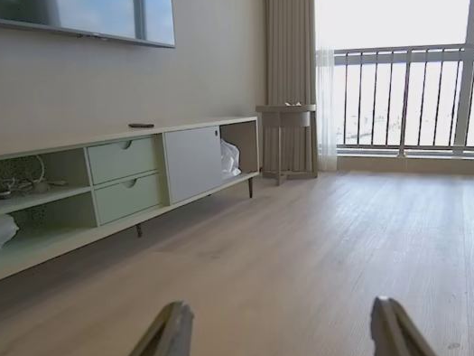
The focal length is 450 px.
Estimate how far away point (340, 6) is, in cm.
353.7
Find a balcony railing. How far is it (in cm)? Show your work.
Pixel: (396, 81)
Opposite edges: (466, 51), (470, 150)
Apparent size = √((470 − 466)² + (150 − 51)²) = 99 px
Physical size ≈ 73.8 cm
Distance from the camera = focal length × physical size / apparent size = 450 × 73.8 / 99 = 335.5 cm
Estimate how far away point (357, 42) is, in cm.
357.0
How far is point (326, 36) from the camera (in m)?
3.485
